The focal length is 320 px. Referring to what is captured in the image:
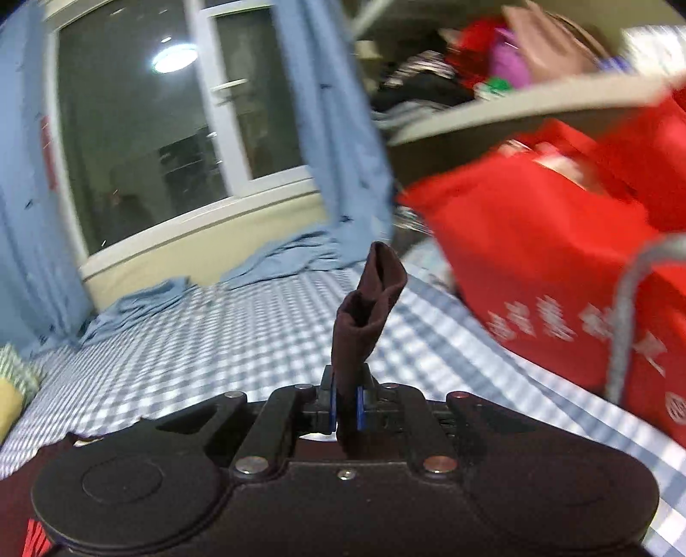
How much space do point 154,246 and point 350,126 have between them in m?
0.910

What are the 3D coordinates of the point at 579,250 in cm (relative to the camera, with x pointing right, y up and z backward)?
(20.6, 4.0, -23.0)

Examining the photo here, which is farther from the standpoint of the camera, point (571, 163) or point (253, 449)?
point (571, 163)

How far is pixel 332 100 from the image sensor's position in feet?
3.197

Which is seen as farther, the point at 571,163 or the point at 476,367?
the point at 476,367

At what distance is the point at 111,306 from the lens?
1.088 meters

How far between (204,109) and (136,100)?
1.186ft

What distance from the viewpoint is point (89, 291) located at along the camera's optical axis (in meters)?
1.080

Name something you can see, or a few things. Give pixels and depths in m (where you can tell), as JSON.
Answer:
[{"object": "red bag", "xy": [558, 266], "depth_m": 0.260}, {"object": "cuff", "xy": [369, 309]}]

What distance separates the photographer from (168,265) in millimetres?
1194

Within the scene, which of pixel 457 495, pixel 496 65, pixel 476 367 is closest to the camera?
pixel 457 495

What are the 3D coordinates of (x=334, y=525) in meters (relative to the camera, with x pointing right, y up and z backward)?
(-0.002, -0.036, -0.041)

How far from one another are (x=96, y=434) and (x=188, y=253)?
90.6cm

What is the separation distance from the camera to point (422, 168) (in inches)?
45.45

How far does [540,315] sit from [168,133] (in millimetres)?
1497

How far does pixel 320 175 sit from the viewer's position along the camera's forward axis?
108.0 centimetres

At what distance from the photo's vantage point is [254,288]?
40.09 inches

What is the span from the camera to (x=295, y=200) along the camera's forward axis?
49.90 inches
